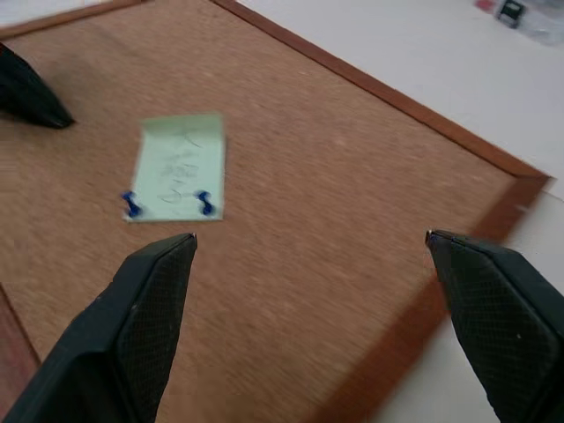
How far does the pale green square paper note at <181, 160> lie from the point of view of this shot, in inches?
Around 8.1 inches.
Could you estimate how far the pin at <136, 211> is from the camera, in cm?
17.8 centimeters or so.
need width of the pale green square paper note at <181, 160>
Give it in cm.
Just about 5.0 centimeters.
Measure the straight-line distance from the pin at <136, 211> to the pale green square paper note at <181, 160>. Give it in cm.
I'd say 4.4 centimeters.
